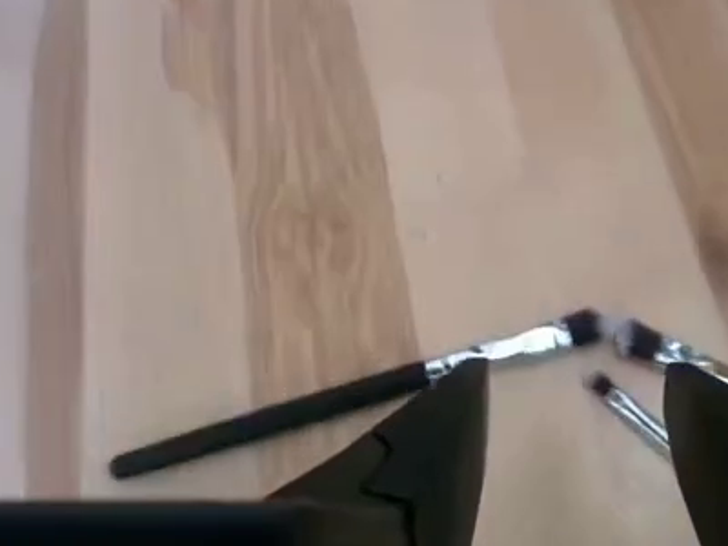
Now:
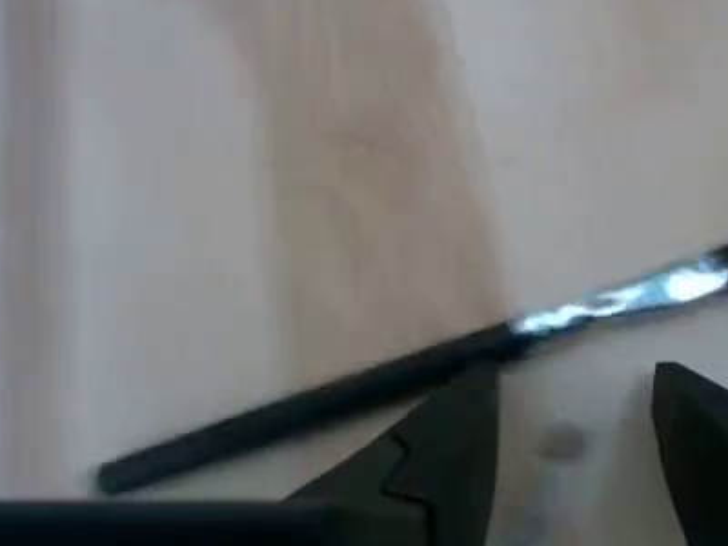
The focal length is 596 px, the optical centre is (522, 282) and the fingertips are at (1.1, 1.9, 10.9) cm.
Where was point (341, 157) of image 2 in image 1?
[297, 230]
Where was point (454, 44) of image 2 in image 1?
[381, 146]
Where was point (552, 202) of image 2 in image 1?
[456, 274]
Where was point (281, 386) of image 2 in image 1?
[250, 403]
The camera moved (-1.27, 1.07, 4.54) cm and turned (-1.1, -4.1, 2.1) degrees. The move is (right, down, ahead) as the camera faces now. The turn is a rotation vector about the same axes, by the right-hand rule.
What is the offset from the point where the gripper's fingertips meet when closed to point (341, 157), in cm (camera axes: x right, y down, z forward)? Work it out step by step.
Same point in image 1: (297, 230)
Lens distortion: small
With the camera's turn undone = (297, 230) rotated by (1.1, 4.1, -2.1) degrees = (342, 227)
Parallax in y = 227 - 157 = 70 px
Pixels from centre = 227 - 282 = -55 px
Depth = (focal length × move down - pixels from centre × move ahead) / parallax = (596 × 1.07 - (-55) × 4.54) / 70 = (637.72 - (-249.7)) / 70 = 887.42 / 70 = 12.7 cm
Right of the camera = (x - centre x) × depth / focal length = (341 - 522) × 12.7 / 596 = -3.9 cm
Down from the camera = (y - centre y) × depth / focal length = (157 - 282) × 12.7 / 596 = -2.7 cm
From the fingertips = (right, down, depth) - fingertips = (-3.9, -2.7, 12.7) - (1.1, 1.9, 10.9) = (-5.0, -4.6, 1.8) cm
Between the fingers? no
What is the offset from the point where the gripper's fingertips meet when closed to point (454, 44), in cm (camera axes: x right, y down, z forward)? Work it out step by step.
Same point in image 1: (381, 146)
Lens distortion: small
With the camera's turn undone = (381, 146) rotated by (1.1, 4.1, -2.1) degrees = (420, 140)
Parallax in y = 140 - 44 = 96 px
Pixels from centre = 140 - 282 = -142 px
Depth = (focal length × move down - pixels from centre × move ahead) / parallax = (596 × 1.07 - (-142) × 4.54) / 96 = (637.72 - (-644.68)) / 96 = 1282.4 / 96 = 13.4 cm
Right of the camera = (x - centre x) × depth / focal length = (454 - 522) × 13.4 / 596 = -1.5 cm
Down from the camera = (y - centre y) × depth / focal length = (44 - 282) × 13.4 / 596 = -5.4 cm
From the fingertips = (right, down, depth) - fingertips = (-1.5, -5.4, 13.4) - (1.1, 1.9, 10.9) = (-2.6, -7.3, 2.5) cm
Between the fingers? no
